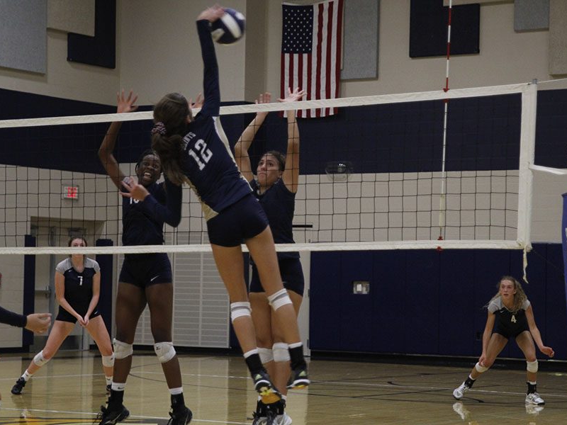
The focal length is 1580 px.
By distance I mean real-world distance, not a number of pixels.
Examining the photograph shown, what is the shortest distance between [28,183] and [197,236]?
3.47 meters

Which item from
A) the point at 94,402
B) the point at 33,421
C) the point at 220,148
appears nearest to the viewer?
the point at 220,148

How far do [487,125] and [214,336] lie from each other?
7.54 m

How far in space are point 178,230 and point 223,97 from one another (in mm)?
2731

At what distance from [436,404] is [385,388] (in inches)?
129

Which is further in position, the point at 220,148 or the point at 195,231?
the point at 195,231

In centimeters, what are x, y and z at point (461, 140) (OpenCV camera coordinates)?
(302, -123, 2689)

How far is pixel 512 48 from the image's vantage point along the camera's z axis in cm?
2710

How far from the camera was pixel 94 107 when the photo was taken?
3106 centimetres

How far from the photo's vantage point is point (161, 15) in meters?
31.6

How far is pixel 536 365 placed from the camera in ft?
57.9

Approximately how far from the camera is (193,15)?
1218 inches

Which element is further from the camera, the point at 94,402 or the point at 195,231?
the point at 195,231

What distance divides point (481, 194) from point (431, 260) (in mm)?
1653

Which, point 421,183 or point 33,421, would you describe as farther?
point 421,183

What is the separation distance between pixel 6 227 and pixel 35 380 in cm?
806

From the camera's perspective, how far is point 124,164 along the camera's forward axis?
31661 mm

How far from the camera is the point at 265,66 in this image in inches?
1216

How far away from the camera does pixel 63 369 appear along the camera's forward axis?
24.2 metres

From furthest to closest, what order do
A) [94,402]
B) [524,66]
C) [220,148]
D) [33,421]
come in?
[524,66] > [94,402] > [33,421] > [220,148]

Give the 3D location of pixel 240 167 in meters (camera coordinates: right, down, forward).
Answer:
(-0.33, -0.35, 12.16)

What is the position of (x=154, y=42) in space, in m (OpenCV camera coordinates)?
(-2.58, -3.42, 31.64)

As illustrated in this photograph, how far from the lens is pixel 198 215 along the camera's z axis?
1184 inches
